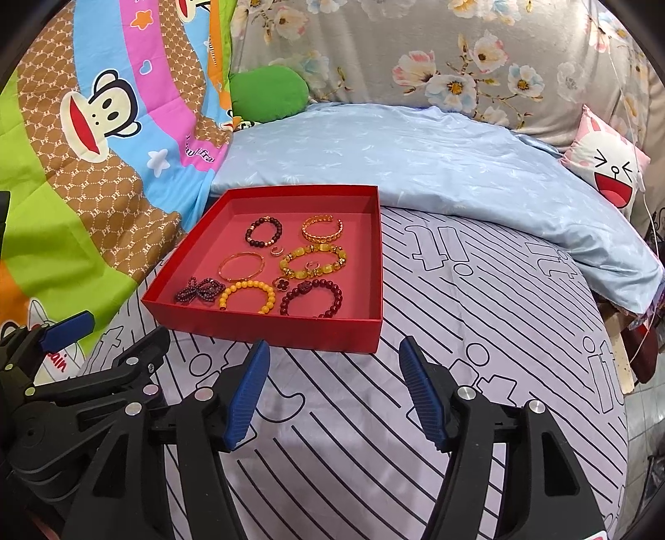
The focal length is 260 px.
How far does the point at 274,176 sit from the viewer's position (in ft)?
1.374

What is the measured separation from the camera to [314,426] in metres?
0.181

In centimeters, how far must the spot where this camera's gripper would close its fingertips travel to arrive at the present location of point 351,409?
9.2

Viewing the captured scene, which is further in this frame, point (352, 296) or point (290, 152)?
point (290, 152)

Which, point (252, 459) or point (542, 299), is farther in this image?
point (542, 299)

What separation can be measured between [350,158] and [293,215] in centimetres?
19.1

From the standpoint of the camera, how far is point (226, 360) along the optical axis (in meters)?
0.224

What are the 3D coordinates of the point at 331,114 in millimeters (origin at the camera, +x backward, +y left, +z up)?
(-838, 9, 629)

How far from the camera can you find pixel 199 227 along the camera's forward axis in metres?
0.317

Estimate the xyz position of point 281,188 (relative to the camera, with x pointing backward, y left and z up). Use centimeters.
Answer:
(-37.5, 8.0, 14.0)

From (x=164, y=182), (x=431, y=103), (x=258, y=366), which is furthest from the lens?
(x=431, y=103)

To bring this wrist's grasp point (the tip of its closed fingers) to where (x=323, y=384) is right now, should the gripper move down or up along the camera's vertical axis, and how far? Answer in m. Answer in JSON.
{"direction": "down", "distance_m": 0.052}

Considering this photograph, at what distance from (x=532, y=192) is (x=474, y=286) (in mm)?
347

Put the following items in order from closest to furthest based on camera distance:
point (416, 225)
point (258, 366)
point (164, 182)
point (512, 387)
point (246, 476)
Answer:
point (258, 366) < point (246, 476) < point (512, 387) < point (416, 225) < point (164, 182)

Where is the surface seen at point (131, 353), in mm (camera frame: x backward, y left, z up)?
(-94, 99, -36)

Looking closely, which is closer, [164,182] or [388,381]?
[388,381]

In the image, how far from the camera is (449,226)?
361 mm

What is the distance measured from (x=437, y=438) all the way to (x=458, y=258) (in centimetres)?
29.0

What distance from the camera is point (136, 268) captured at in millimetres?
314

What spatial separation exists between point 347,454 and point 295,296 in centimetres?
16.9

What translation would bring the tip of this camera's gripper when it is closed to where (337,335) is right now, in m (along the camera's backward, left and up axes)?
(-0.077, -0.002, -0.009)

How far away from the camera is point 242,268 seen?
31.5 cm

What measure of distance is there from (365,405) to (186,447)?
16.7cm

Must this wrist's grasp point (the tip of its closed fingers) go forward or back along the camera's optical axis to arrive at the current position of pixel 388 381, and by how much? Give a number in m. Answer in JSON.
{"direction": "forward", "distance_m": 0.076}

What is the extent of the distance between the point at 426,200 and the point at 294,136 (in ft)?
1.483

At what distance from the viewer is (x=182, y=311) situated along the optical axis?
0.214m

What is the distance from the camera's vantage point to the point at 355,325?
0.636 feet
